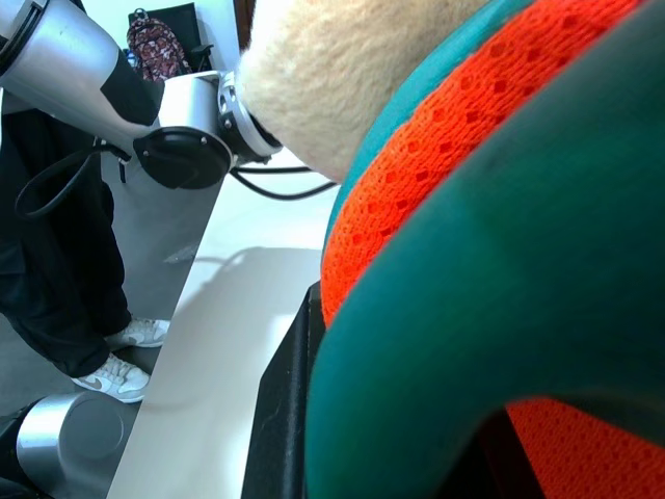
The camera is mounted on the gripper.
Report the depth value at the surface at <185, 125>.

From the lens, the surface at <185, 125> is about 27.8 centimetres away.

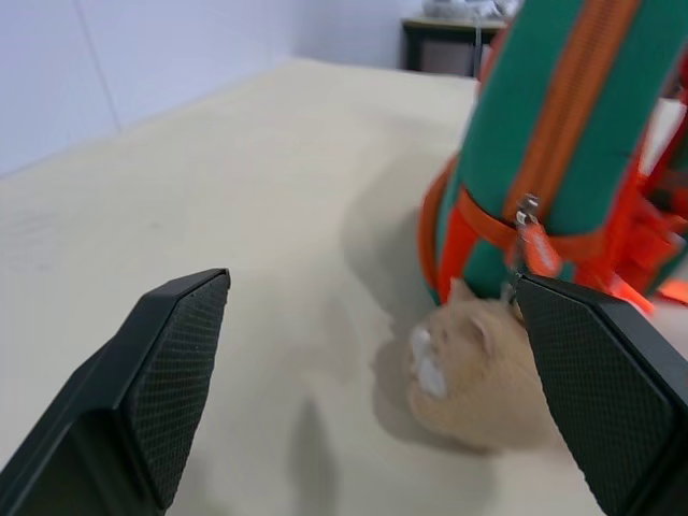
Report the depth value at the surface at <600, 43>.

From the lens, the surface at <600, 43> is about 15.3 centimetres away.

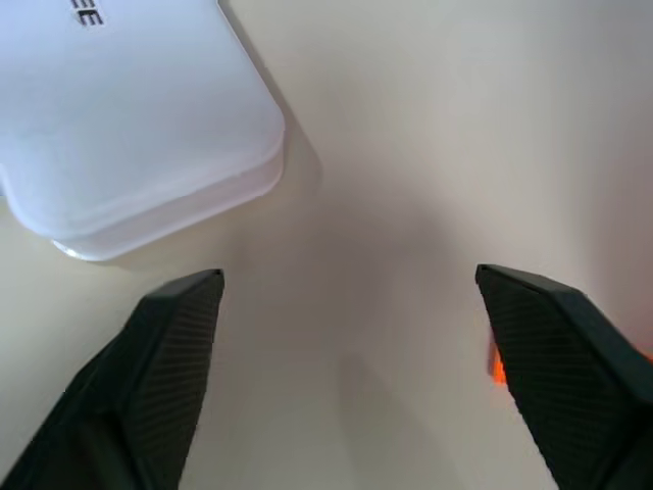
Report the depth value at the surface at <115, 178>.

From the lens, the surface at <115, 178> is about 10.5 centimetres away.

